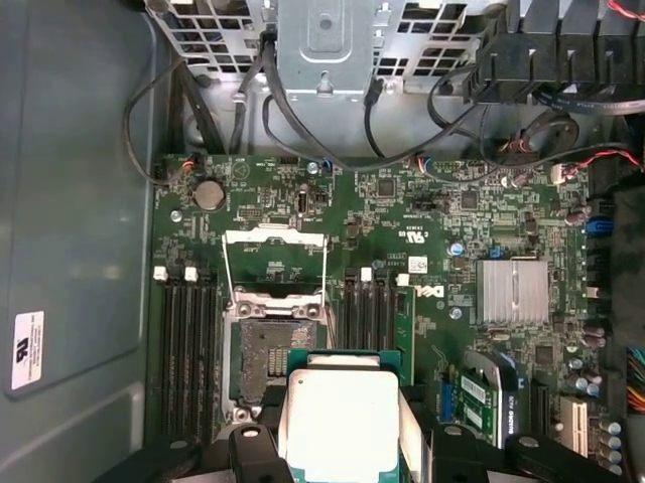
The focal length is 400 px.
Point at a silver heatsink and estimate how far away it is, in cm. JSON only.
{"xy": [514, 292], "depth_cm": 26.5}
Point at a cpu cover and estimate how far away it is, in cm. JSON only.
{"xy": [273, 236], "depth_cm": 27.7}
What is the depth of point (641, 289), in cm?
22.4
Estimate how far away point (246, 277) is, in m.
0.276
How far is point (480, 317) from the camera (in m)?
0.267
